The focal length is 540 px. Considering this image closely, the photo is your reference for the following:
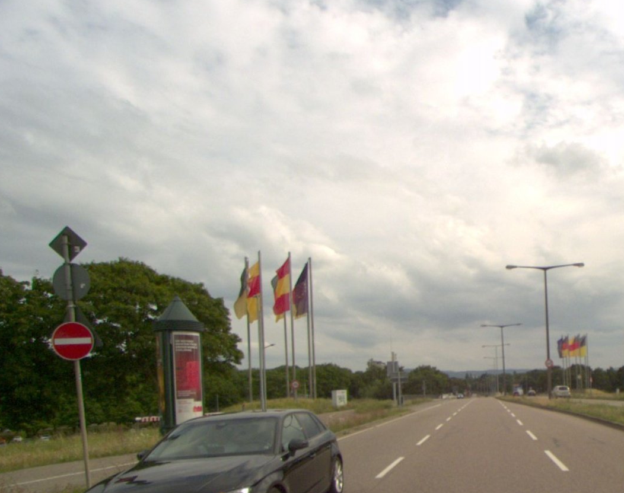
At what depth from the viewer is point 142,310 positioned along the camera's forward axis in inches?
1963

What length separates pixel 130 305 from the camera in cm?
4156

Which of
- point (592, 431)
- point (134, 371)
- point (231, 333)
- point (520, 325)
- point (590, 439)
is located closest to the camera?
point (590, 439)

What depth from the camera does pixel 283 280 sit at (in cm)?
7406

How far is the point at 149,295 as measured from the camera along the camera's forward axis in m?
43.4

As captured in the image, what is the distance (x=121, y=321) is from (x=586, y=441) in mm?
32932

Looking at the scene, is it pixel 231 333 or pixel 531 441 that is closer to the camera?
pixel 531 441

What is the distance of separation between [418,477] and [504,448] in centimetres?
547

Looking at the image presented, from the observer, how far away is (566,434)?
637 inches

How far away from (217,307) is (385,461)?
36.6 metres

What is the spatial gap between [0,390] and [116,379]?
25.3 feet

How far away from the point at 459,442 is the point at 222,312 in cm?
3301

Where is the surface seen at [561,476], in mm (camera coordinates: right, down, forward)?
(4420, 4063, 8617)

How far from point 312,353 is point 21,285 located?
38.9m

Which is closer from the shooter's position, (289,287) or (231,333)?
(231,333)

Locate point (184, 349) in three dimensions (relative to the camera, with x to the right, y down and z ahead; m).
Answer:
(-4.40, 3.85, 21.95)

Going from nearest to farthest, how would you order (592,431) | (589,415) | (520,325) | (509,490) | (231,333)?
(509,490), (592,431), (589,415), (231,333), (520,325)

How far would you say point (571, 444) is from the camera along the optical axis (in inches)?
528

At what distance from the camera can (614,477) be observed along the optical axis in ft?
26.6

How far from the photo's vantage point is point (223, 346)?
161 ft

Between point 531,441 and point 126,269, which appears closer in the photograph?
point 531,441

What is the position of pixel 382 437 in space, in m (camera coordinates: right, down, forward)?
(2.39, 6.82, 19.35)

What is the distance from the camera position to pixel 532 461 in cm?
1089
